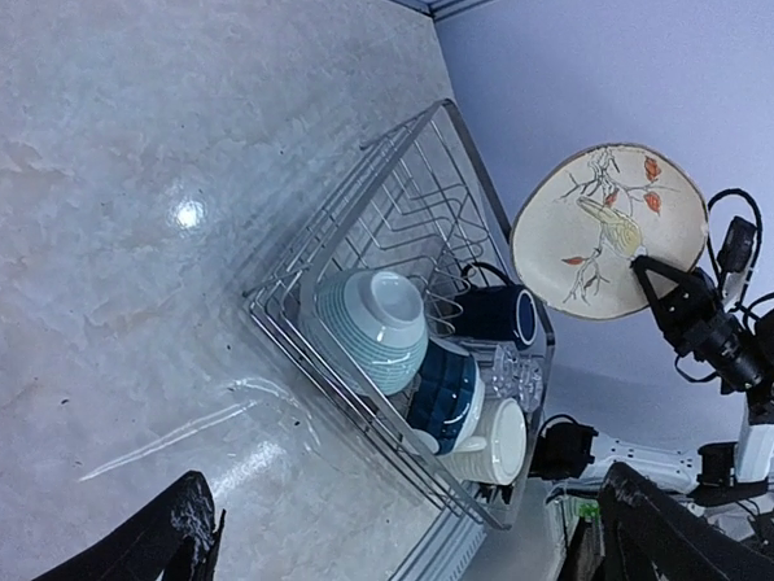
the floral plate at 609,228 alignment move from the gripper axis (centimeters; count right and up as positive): +20.2, -5.6
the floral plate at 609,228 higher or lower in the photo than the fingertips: higher
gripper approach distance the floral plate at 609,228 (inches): 12.6
